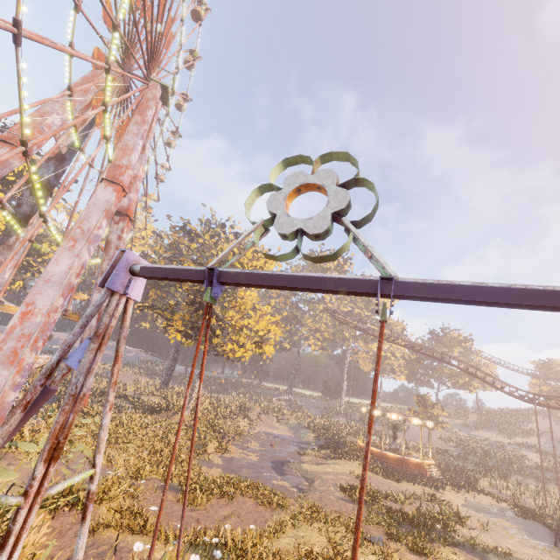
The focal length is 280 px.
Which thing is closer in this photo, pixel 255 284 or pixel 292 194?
pixel 255 284

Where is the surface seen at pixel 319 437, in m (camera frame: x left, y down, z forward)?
(-5.24, 20.78, 36.84)

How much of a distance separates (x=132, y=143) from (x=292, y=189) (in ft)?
74.7

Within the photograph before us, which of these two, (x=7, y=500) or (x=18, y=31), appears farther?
(x=18, y=31)

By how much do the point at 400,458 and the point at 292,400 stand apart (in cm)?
4093

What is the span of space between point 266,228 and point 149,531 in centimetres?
1050

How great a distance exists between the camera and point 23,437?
1291cm

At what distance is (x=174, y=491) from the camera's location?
40.3 ft

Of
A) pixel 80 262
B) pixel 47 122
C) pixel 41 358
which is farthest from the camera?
pixel 41 358

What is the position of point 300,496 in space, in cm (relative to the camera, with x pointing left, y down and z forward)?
(-119, 1256, 1623)

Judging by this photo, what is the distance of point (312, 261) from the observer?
90.0 inches

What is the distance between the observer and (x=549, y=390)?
187 feet

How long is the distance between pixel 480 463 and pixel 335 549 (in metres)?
37.7

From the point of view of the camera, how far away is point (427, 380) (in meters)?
65.7

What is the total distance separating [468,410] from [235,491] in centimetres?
7468

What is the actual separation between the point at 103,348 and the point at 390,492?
22.8 m

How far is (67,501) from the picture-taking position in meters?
9.17

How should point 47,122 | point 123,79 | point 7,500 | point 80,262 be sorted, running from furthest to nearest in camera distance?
point 123,79 → point 47,122 → point 80,262 → point 7,500

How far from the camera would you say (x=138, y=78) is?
2191cm

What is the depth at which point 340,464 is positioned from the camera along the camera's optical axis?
81.7ft

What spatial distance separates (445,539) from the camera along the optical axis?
1351 centimetres

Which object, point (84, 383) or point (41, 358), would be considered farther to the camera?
point (41, 358)

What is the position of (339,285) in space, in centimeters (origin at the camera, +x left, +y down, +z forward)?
(-43, 4, 204)
